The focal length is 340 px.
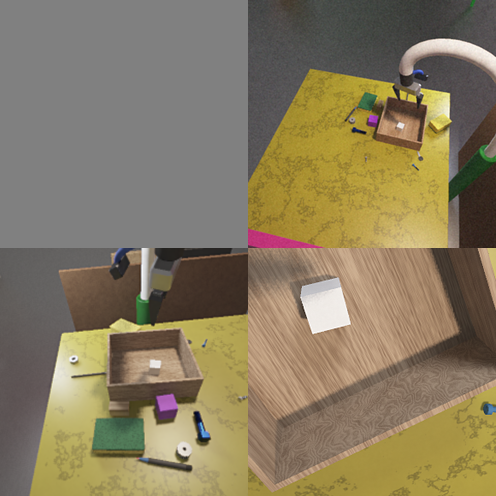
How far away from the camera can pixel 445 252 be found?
27.2cm

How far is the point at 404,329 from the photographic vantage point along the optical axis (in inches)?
11.84

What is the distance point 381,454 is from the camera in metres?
0.371

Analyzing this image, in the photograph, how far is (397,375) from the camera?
32.0 centimetres

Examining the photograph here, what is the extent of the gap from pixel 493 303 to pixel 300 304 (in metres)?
0.149

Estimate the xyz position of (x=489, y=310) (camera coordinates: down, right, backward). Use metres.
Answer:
(-0.045, 0.085, -0.241)

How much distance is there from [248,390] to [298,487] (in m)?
0.131

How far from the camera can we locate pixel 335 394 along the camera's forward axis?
32.3 cm

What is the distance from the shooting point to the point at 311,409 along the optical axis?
327 mm

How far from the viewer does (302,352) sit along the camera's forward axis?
0.976 ft

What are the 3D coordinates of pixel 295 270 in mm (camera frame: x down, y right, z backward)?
(-78, -59, -264)

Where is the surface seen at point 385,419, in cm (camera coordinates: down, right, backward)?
(3.7, 1.1, -27.7)

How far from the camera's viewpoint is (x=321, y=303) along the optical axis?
9.79 inches

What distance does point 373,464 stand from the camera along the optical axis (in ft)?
1.233
